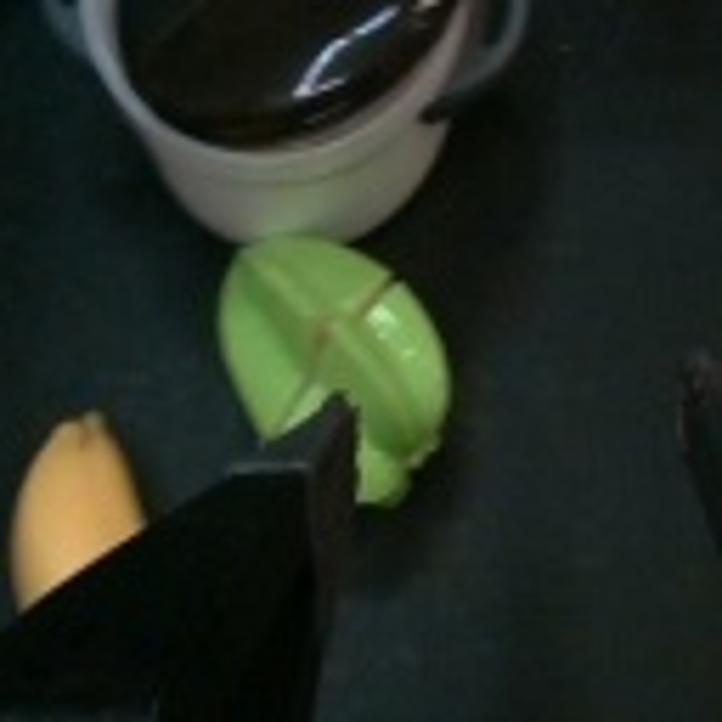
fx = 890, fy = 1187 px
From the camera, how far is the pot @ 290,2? 24 cm
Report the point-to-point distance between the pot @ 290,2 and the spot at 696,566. 17 cm
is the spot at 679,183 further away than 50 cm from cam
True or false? False
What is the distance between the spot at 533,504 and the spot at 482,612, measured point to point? 3 cm
